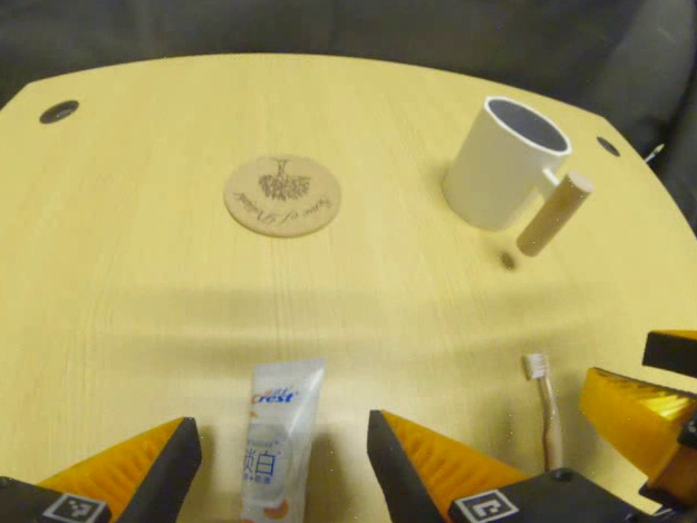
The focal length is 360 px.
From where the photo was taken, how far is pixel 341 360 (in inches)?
8.37

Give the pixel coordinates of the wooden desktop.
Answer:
(96, 277)

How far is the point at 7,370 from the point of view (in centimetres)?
14.7

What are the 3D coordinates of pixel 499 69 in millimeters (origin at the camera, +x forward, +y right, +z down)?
(615, 348, -454)

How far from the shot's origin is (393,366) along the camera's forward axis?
217mm

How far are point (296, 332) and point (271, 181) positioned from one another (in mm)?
155

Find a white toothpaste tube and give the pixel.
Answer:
[271,477]

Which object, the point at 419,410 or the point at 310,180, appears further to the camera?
the point at 310,180

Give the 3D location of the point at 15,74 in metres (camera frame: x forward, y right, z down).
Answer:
(0.408, -0.689, -0.485)

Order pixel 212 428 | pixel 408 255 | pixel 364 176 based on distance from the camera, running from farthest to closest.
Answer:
pixel 364 176, pixel 408 255, pixel 212 428

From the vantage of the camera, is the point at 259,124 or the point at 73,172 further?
the point at 259,124

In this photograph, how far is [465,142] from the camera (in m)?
0.296

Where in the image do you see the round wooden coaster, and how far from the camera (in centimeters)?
(282, 196), 28.4 centimeters

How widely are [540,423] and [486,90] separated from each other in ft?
1.981

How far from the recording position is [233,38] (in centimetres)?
51.3

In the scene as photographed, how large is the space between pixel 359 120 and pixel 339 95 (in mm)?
83

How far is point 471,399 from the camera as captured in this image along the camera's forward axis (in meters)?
0.213

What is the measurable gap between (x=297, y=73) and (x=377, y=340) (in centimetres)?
46.5

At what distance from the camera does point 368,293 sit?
245 mm

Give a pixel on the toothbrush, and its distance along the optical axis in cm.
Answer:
[545, 410], 21.6 cm

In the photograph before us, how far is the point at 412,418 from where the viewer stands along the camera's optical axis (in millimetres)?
199
